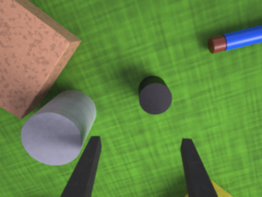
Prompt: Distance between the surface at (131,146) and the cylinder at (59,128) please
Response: Straight line: 9.3 centimeters.

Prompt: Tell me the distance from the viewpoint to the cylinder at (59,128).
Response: Approximately 14.1 centimeters.

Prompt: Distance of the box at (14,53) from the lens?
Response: 14.8 centimeters from the camera.

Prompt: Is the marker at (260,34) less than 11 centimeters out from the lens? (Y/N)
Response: N

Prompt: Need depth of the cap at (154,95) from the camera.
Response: Approximately 16.0 centimeters.

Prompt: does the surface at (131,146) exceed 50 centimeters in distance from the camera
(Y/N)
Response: N

